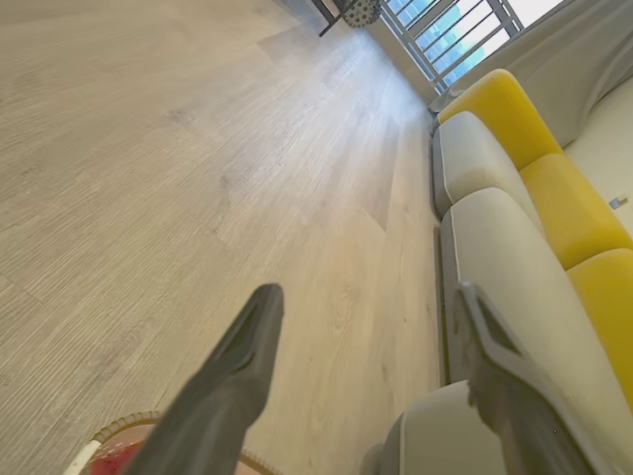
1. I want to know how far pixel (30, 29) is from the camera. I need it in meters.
Approximately 0.812 m.
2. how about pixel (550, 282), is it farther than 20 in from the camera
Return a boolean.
True
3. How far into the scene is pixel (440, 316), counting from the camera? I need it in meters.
It's about 1.395 m away.
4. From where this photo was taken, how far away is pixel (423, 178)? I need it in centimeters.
Estimated at 220.6 cm.
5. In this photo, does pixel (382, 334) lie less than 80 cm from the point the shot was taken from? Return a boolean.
False
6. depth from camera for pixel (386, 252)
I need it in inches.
Roughly 54.2 in from the viewpoint.
